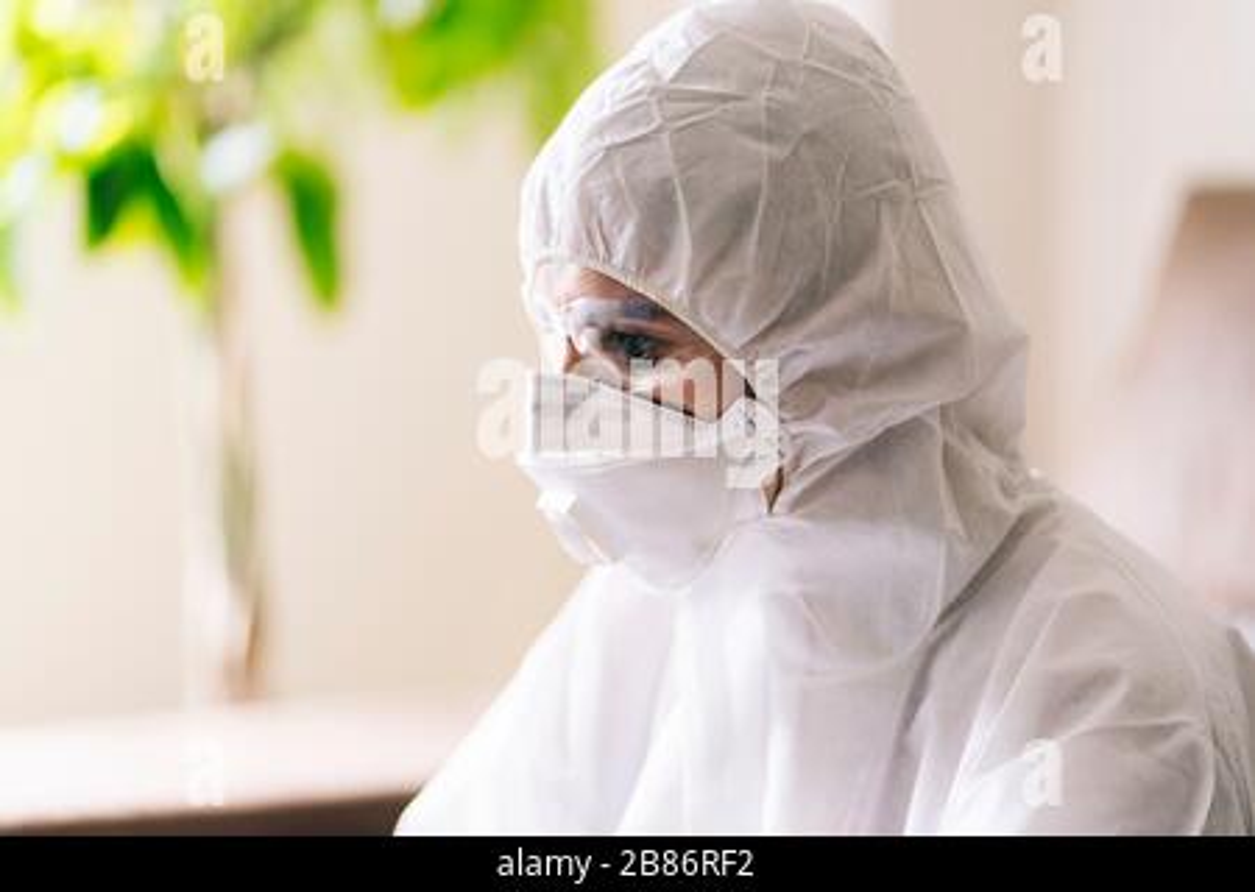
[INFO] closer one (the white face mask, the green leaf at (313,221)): the white face mask
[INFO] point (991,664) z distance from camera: 5.8 feet
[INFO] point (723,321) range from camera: 5.6 feet
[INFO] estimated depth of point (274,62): 9.3 feet
